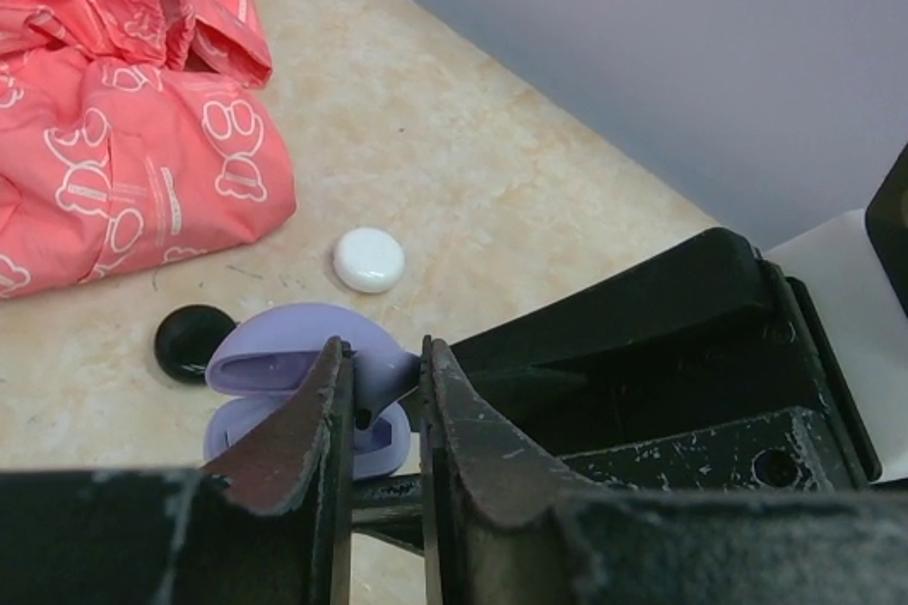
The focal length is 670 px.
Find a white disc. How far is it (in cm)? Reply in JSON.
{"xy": [370, 258], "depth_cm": 44.6}
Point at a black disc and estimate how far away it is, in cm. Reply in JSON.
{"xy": [194, 340], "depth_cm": 37.6}
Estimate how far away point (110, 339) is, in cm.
38.3
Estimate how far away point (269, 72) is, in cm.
54.0
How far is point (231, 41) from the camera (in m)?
0.52
